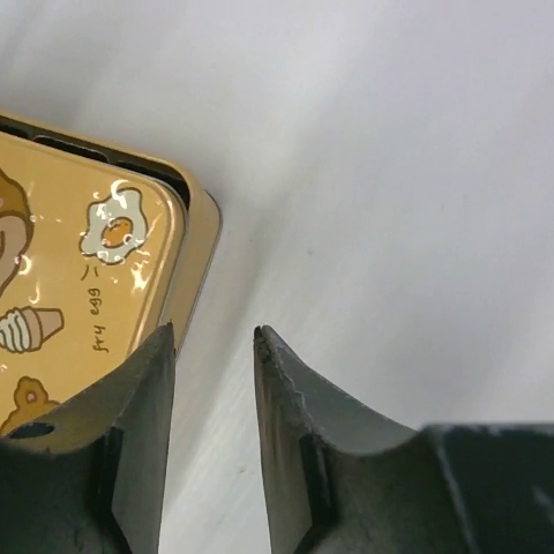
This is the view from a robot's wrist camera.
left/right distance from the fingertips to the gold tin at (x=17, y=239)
3.5 in left.
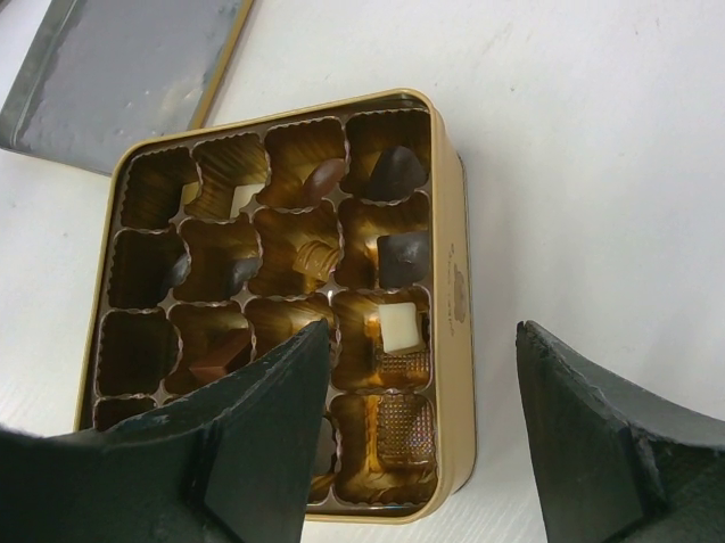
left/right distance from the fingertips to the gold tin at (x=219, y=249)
4.2 in left.
